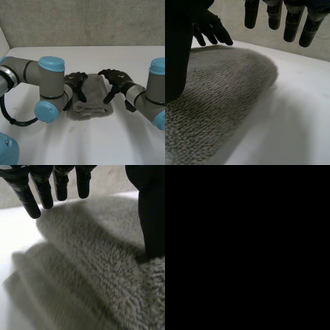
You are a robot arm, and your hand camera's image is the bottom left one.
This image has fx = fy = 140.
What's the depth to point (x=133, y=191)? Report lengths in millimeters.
771 millimetres
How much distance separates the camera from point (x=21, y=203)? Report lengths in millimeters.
546 millimetres
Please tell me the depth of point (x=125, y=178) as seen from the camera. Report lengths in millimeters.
721 millimetres
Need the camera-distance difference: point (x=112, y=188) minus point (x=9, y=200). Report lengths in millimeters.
186 millimetres
